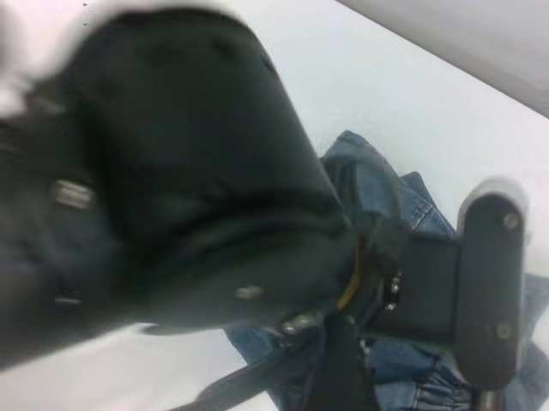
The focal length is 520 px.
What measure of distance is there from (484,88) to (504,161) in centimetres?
7.8

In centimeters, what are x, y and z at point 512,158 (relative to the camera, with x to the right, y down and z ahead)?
(22.3, -4.8, 48.4)

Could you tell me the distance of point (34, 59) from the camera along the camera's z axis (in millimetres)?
571

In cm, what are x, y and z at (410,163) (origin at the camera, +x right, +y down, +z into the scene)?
(13.2, -4.5, 49.1)

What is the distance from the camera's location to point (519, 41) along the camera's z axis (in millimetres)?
507

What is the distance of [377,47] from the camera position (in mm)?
535

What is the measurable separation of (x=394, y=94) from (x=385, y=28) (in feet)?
0.33

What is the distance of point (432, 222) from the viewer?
468mm

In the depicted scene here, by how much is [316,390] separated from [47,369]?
43.9 cm

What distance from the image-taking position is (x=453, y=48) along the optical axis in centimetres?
55.2

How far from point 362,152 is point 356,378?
0.40m

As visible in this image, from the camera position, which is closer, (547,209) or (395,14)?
(547,209)

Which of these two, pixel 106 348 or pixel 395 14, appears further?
pixel 395 14

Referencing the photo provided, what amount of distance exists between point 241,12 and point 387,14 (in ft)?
0.51

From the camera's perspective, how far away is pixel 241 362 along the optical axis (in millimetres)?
450

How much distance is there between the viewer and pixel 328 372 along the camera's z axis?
98mm

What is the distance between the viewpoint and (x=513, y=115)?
0.50 meters

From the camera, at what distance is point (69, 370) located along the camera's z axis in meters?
0.46

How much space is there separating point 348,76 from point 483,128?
0.14m

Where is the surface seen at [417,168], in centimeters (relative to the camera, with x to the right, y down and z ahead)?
(13.7, -4.0, 48.9)

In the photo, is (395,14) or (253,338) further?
(395,14)
